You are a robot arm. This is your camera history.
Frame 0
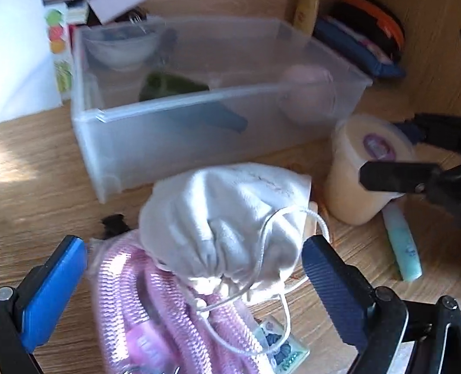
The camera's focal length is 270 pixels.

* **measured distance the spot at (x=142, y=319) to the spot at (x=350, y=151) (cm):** 15.2
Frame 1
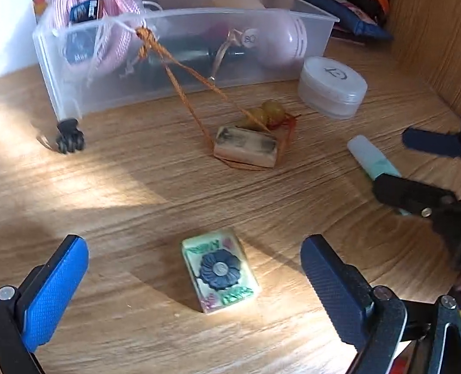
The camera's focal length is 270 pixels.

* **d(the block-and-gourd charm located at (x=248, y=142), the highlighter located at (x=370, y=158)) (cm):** 9.4
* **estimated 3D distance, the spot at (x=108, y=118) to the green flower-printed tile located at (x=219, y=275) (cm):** 14.1
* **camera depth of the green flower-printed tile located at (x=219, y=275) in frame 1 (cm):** 11.1
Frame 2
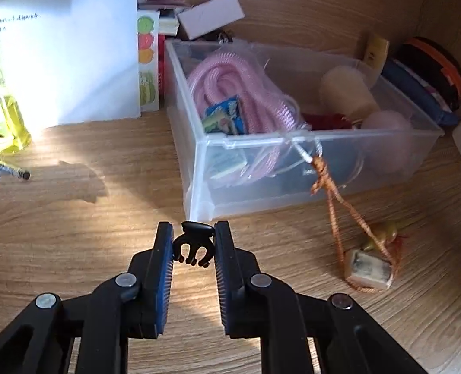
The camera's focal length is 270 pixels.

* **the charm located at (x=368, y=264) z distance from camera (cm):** 16.9
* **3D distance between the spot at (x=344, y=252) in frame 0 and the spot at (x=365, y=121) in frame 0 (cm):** 9.8
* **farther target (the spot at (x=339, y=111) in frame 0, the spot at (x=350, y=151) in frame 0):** spot at (x=339, y=111) in frame 0
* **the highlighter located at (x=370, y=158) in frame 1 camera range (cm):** 17.8
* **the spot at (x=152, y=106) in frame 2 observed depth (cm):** 26.7
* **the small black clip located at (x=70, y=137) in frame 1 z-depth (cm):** 14.7
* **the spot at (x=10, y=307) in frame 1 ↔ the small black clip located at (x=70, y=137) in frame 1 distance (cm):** 12.5
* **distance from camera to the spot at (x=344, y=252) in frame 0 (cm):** 18.6
